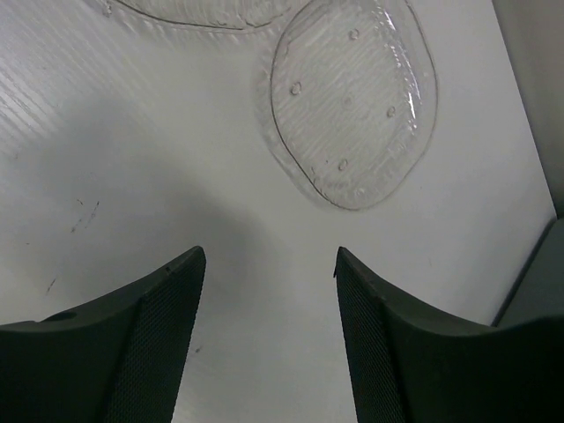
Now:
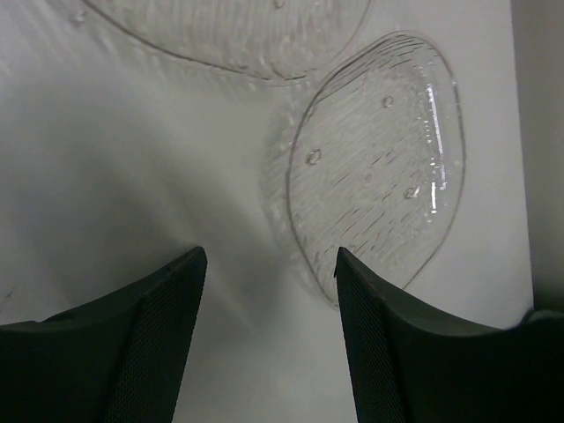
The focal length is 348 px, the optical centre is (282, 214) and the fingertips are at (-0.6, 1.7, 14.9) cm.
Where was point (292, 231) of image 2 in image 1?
[288, 152]
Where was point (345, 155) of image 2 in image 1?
[324, 84]
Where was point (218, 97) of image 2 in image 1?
[211, 51]
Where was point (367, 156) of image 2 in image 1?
[344, 83]
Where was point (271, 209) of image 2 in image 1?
[268, 134]
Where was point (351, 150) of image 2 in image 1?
[328, 80]
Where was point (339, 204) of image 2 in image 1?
[326, 126]
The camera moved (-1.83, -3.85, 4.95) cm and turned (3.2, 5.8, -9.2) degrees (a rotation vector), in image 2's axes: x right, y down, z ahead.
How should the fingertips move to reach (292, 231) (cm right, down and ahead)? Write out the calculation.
Same point in image 1: (288, 152)
Lens distortion: small
Corrected for the turn = (288, 152) rotated by (-3.2, -5.8, 9.2) degrees = (261, 171)
Parallax in y = 171 - 231 = -60 px
Pixels from centre = 171 - 214 = -43 px
Depth = (focal length * move down - pixels from centre * move ahead) / parallax = (348 * (-3.85) - (-43) * 4.95) / (-60) = (-1339.8 - (-212.85)) / (-60) = -1126.95 / (-60) = 18.8 cm
Right of the camera = (x - centre x) * depth / focal length = (292 - 282) * 18.8 / 348 = 0.5 cm
Down from the camera = (y - centre y) * depth / focal length = (231 - 214) * 18.8 / 348 = 0.9 cm
Offset = (right, down, depth) - fingertips = (0.5, 0.9, 18.8) - (-0.6, 1.7, 14.9) = (1.1, -0.8, 3.9) cm
Is that point where the fingertips would close? no
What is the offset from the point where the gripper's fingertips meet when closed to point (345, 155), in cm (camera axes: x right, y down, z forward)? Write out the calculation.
Same point in image 1: (324, 84)
Lens distortion: small
Corrected for the turn = (324, 84) rotated by (-3.2, -5.8, 9.2) degrees = (306, 112)
Parallax in y = 112 - 155 = -43 px
Pixels from centre = 112 - 214 = -102 px
Depth = (focal length * move down - pixels from centre * move ahead) / parallax = (348 * (-3.85) - (-102) * 4.95) / (-43) = (-1339.8 - (-504.9)) / (-43) = -834.9 / (-43) = 19.4 cm
Right of the camera = (x - centre x) * depth / focal length = (345 - 282) * 19.4 / 348 = 3.5 cm
Down from the camera = (y - centre y) * depth / focal length = (155 - 214) * 19.4 / 348 = -3.3 cm
Offset = (right, down, depth) - fingertips = (3.5, -3.3, 19.4) - (-0.6, 1.7, 14.9) = (4.1, -5.0, 4.5) cm
Is that point where the fingertips would close? no
